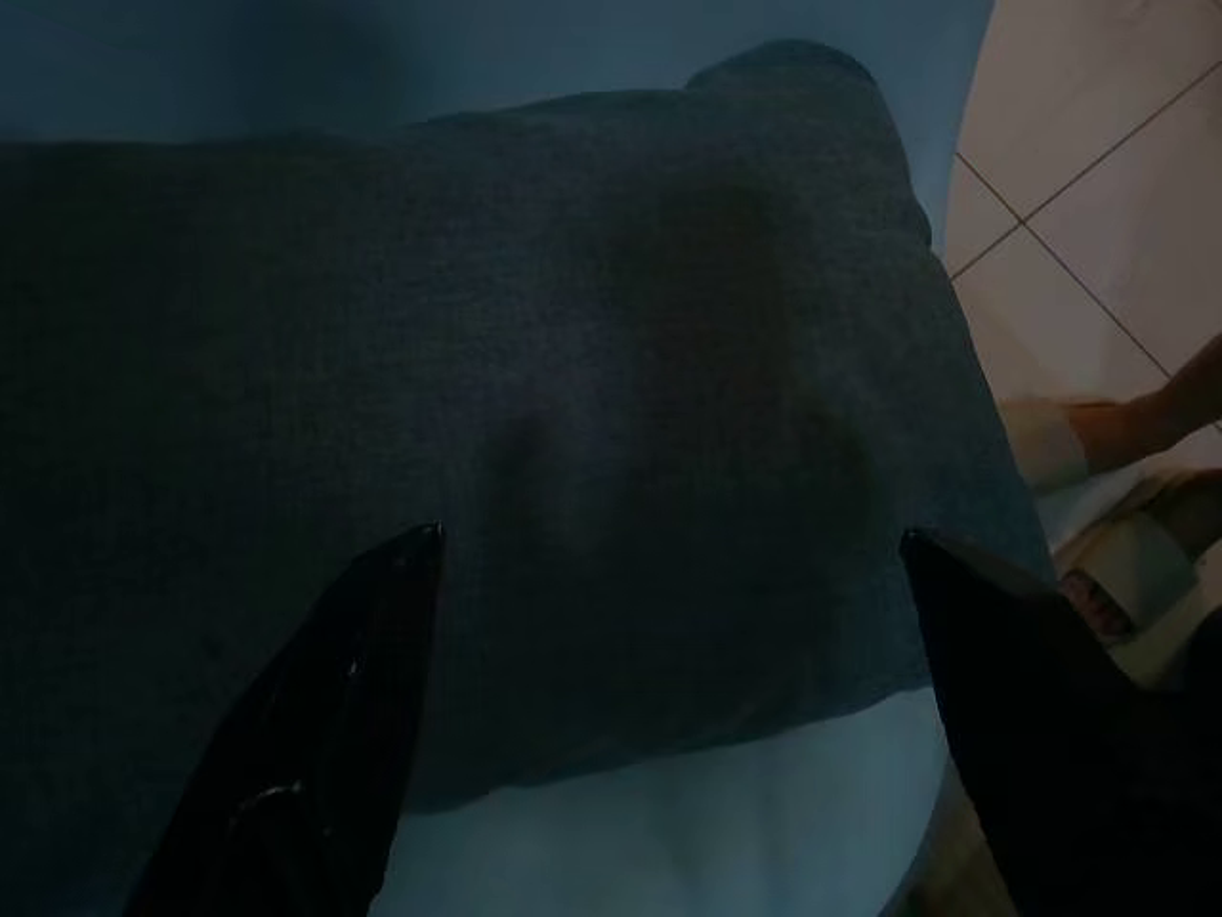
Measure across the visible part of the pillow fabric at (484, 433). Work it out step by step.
Actual span ~ 19.2 cm
Edges: (443, 119), (531, 781)
Span in pixels = sqrt((531 - 443)**2 + (781 - 119)**2) = 668 px
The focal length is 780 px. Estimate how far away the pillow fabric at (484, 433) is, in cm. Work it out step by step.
Distance = focal length * actual span / span in pixels = 780 * 19.2 / 668 = 22.4 cm
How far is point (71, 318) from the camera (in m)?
0.194
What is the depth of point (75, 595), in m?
0.168
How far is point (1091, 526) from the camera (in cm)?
78.3
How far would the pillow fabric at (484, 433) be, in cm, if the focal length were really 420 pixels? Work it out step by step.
Distance = focal length * actual span / span in pixels = 420 * 19.2 / 668 = 12.1 cm
